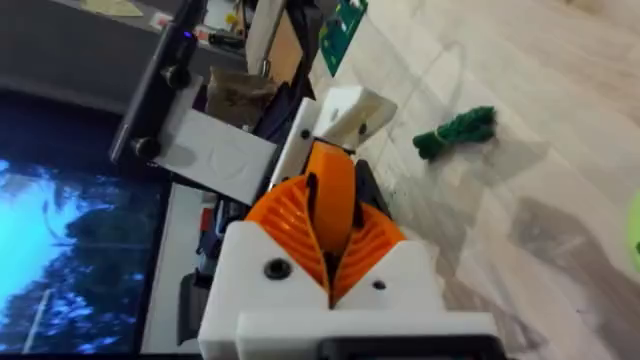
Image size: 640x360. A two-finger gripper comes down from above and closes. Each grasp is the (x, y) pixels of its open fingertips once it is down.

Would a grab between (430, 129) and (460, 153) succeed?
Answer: No

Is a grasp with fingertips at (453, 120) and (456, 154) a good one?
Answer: Yes

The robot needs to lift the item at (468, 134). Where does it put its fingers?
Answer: [[449, 117], [456, 160]]

